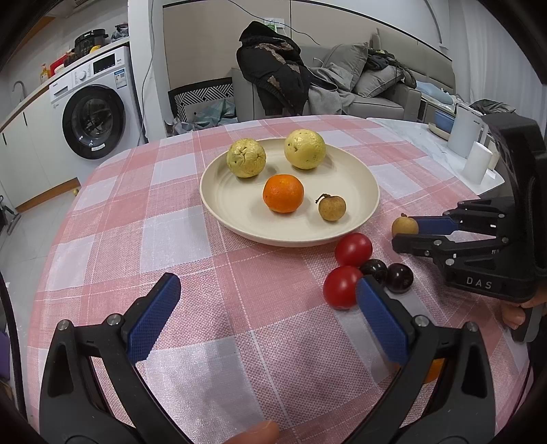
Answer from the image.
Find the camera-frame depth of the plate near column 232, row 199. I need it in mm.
250 millimetres
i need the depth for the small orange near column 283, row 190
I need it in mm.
212 millimetres
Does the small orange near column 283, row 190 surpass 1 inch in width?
Yep
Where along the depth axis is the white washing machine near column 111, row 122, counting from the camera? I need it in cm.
97.9 centimetres
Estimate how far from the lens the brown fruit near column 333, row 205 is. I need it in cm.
20.5 centimetres
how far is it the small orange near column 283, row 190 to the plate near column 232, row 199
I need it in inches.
2.8 inches
